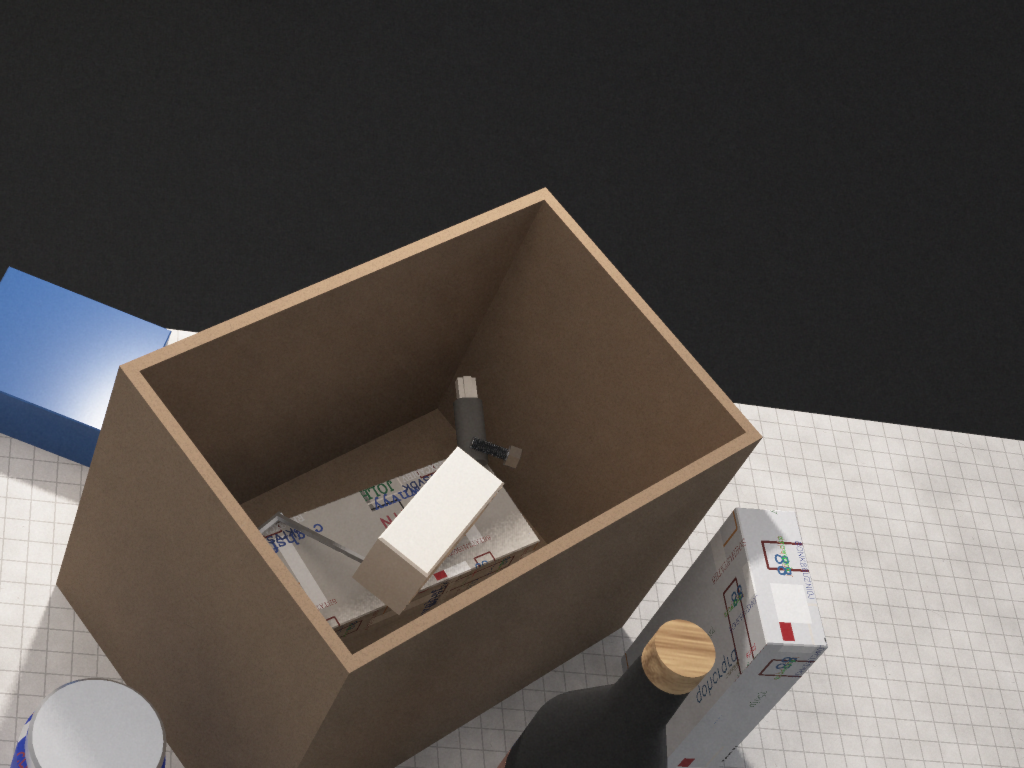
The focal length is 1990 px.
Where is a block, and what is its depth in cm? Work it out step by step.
Position in the image: (427, 530)
Opposite edges: (374, 594), (480, 465)
Size in pixels = sqrt((480 - 374)^2 + (594 - 465)^2) = 167 px
Actual size ≈ 9.3 cm
Depth = focal length * actual size / size in pixels = 1990 * 9.3 / 167 = 110.8 cm
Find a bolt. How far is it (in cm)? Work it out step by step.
Position in the image: (492, 449)
Opposite edges: (471, 441), (519, 459)
Size in pixels = sqrt((519 - 471)^2 + (459 - 441)^2) = 51 px
Actual size ≈ 3.1 cm
Depth = focal length * actual size / size in pixels = 1990 * 3.1 / 51 = 121.0 cm
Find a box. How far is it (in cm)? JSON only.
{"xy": [745, 629], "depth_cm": 110.9}
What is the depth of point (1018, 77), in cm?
291.2
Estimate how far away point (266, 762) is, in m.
1.05
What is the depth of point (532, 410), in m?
1.26
